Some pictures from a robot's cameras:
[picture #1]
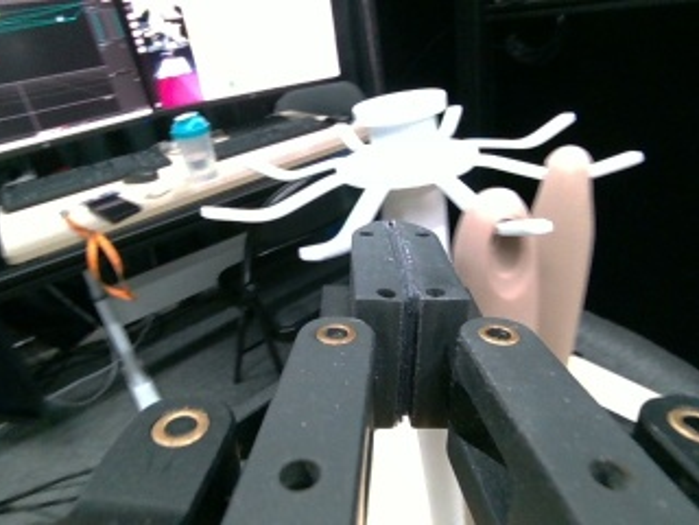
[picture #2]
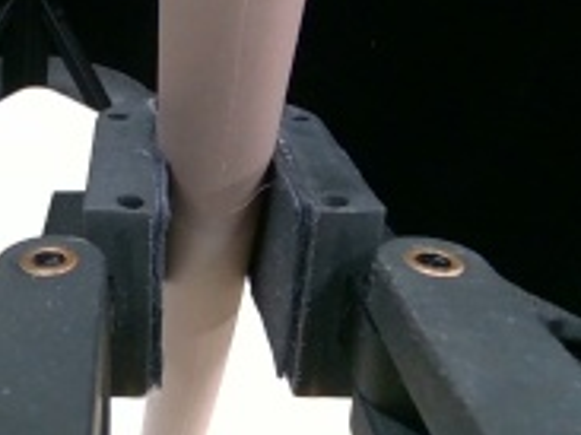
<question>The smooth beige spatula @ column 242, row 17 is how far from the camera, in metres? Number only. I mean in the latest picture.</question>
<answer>0.08</answer>
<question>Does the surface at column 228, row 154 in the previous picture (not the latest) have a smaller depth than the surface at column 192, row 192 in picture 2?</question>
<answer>No</answer>
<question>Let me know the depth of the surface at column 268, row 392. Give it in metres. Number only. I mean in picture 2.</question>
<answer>0.42</answer>
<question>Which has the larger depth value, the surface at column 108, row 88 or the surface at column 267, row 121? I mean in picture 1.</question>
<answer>surface at column 267, row 121</answer>
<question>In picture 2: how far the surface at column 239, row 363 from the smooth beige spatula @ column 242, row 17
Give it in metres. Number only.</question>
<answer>0.38</answer>
